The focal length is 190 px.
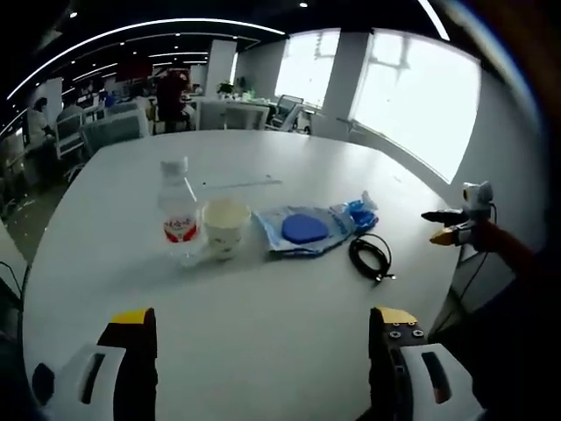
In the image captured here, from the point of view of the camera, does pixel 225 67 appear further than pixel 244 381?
Yes

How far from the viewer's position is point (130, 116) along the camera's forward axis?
2.024 feet

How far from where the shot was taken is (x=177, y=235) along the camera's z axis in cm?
24.4

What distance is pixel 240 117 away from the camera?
1.06 meters

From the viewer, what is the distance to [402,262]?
35.6cm

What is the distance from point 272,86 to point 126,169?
448.6 centimetres

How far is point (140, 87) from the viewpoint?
178.0 centimetres

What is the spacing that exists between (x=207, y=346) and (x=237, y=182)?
0.39 m

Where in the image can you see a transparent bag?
(302,230)

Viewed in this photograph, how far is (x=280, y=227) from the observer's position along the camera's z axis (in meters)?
0.37

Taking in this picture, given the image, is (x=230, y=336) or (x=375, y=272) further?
(x=375, y=272)

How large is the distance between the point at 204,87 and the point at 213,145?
4.82 m

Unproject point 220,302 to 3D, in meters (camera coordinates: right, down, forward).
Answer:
(-0.074, 0.116, 0.249)

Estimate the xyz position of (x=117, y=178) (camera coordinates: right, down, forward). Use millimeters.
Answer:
(-494, -142, 436)

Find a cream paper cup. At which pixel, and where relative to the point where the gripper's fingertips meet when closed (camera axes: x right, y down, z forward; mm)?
(225, 227), offset (-61, -44, 135)

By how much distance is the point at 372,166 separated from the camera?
777mm

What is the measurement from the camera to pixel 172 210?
0.22 m

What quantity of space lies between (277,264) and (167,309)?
0.636ft

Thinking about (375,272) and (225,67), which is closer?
(375,272)

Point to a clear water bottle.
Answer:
(178, 213)

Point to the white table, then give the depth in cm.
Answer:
(263,342), 21.5 cm
